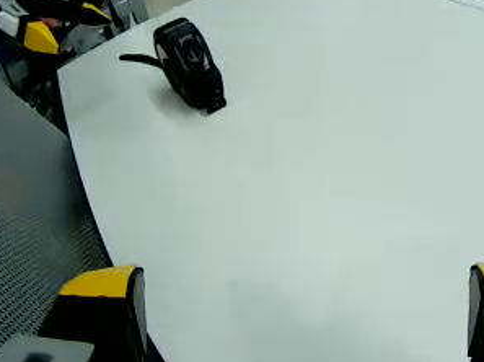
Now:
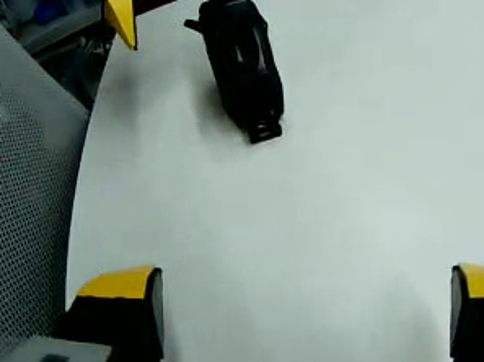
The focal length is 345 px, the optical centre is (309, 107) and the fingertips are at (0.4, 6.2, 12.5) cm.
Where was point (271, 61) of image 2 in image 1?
[210, 59]
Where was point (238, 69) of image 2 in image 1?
[193, 67]
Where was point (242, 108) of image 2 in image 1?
[198, 95]
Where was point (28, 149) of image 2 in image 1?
[31, 163]
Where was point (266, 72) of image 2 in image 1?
[209, 67]
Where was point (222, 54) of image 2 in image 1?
[180, 57]
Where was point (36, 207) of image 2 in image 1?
[52, 210]
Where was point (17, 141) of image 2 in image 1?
[20, 157]
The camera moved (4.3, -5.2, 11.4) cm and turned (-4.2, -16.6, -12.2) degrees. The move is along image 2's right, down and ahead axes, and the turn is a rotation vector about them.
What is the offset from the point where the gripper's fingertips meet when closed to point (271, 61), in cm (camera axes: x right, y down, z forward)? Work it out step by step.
In image 1: (210, 59)
Lens distortion: small
Without the rotation = (210, 59) rotated by (4.2, 16.6, 12.2) degrees = (326, 26)
Disparity in x = 326 − 271 = 55 px
Pixels from centre = 326 − 309 = 17 px
Depth = (focal length × move right − pixels from centre × move ahead) / disparity = (345 × 4.3 − 17 × 11.4) / 55 = (1483.5 − 193.8) / 55 = 1289.7 / 55 = 23.4 cm
Right of the camera = (x − centre x) × depth / focal length = (271 − 309) × 23.4 / 345 = -2.6 cm
Down from the camera = (y − centre y) × depth / focal length = (61 − 107) × 23.4 / 345 = -3.1 cm
From the fingertips = (right, down, depth) − fingertips = (-2.6, -3.1, 23.4) − (0.4, 6.2, 12.5) = (-3.0, -9.3, 10.9) cm
Would closing now pinch that exact spot? no
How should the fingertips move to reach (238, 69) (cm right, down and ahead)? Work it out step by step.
In image 1: (193, 67)
Lens distortion: too large to triangulate
Estimated depth ≈ 22.8 cm
Right of the camera = (x − centre x) × depth / focal length = (238 − 309) × 22.8 / 345 = -4.7 cm
Down from the camera = (y − centre y) × depth / focal length = (69 − 107) × 22.8 / 345 = -2.5 cm
From the fingertips = (right, down, depth) − fingertips = (-4.7, -2.5, 22.8) − (0.4, 6.2, 12.5) = (-5.1, -8.7, 10.3) cm
Would closing now pinch that exact spot? no
